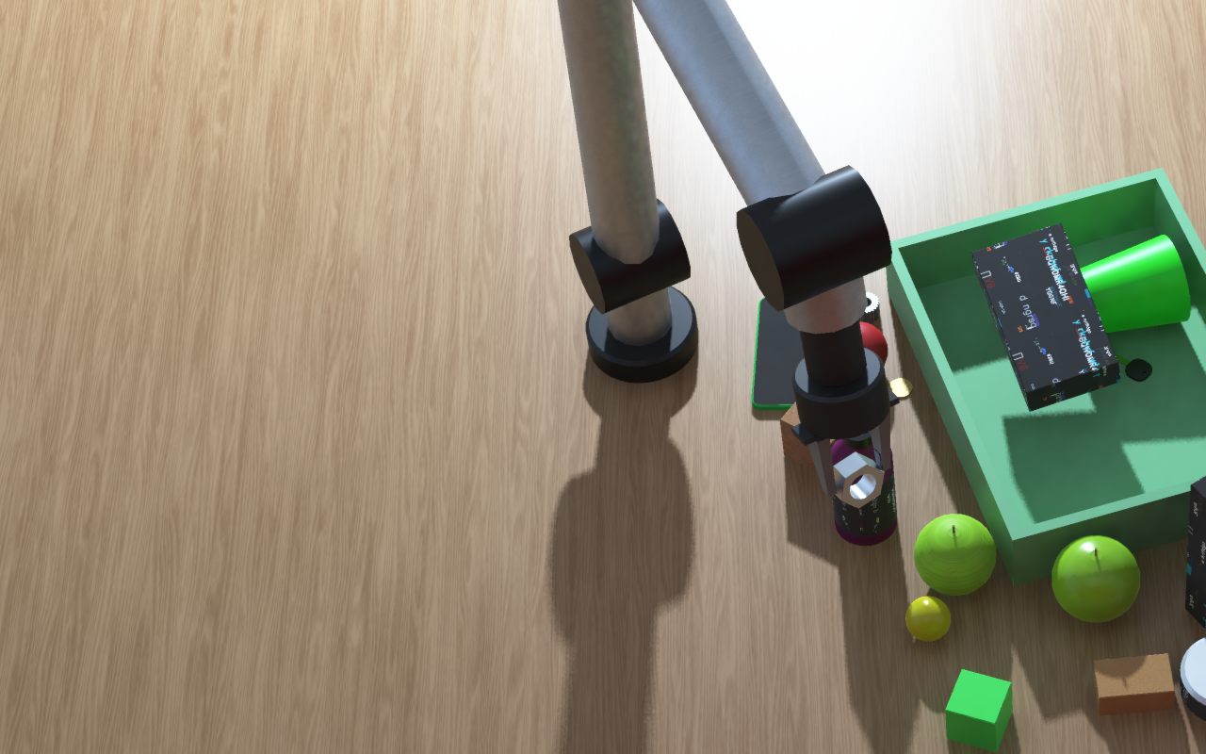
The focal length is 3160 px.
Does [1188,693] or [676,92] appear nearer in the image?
[1188,693]

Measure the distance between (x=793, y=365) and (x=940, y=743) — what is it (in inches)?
18.77

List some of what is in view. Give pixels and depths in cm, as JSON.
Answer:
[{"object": "key", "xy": [1135, 368], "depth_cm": 317.9}, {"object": "nut", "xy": [865, 486], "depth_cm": 267.2}]

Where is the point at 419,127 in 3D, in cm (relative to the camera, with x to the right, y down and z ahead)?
(-20.5, -27.8, 352.4)

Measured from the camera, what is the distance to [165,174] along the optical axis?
3.524 meters

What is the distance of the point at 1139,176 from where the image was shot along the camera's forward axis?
3252 mm

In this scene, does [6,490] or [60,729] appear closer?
[60,729]

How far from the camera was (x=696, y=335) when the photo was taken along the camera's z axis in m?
3.260

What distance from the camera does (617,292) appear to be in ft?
10.321

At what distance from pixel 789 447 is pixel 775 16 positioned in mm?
636

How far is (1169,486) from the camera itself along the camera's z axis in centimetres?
299.7

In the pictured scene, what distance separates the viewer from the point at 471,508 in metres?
3.173

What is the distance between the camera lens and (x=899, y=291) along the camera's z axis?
3.223 m

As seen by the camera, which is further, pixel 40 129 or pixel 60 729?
pixel 40 129

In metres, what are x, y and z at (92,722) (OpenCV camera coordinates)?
(-0.495, 0.335, 3.061)

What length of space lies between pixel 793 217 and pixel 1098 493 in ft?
2.439

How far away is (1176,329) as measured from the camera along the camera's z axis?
3210 mm

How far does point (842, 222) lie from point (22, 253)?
4.256 ft
